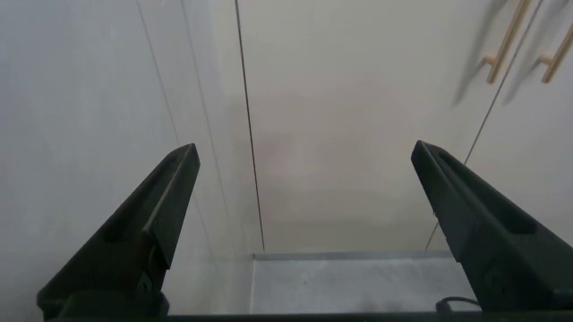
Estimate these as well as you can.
Depth reading at the grey floor seen at x=340, y=286, in cm? Tell me briefly.
Answer:
It's roughly 74.8 cm from the lens.
What's farther from the viewpoint: the spot at pixel x=398, y=225 or the spot at pixel x=408, y=53? Tell me briefly.
Answer:
Looks like the spot at pixel x=398, y=225.
How far from the camera would you say the spot at pixel x=275, y=206 is, in cm? Tell me briefly.
Answer:
I'd say 57.6 cm.
closest to cam between the spot at pixel x=457, y=64 and the spot at pixel x=313, y=268? Tell me briefly.
Answer:
The spot at pixel x=457, y=64, I think.
